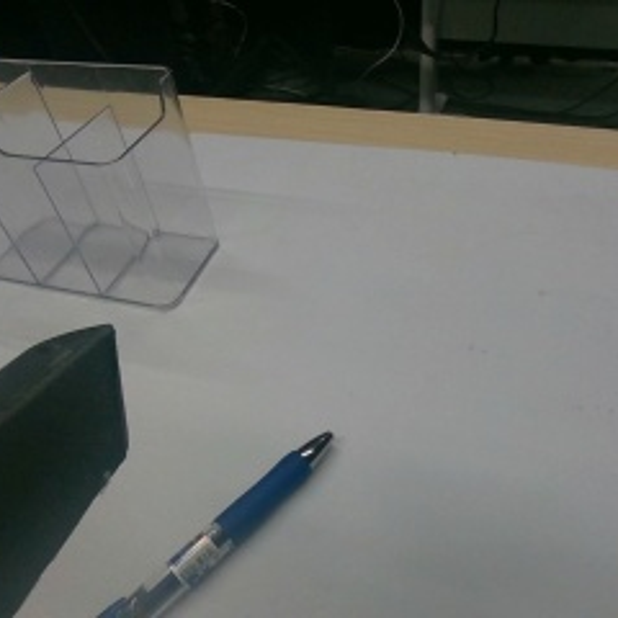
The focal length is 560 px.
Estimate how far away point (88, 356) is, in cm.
7.5
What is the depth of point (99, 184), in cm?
23.4
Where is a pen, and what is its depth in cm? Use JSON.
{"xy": [240, 518], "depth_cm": 19.6}
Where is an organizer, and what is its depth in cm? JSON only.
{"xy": [101, 202], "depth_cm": 24.1}
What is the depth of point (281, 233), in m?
0.325
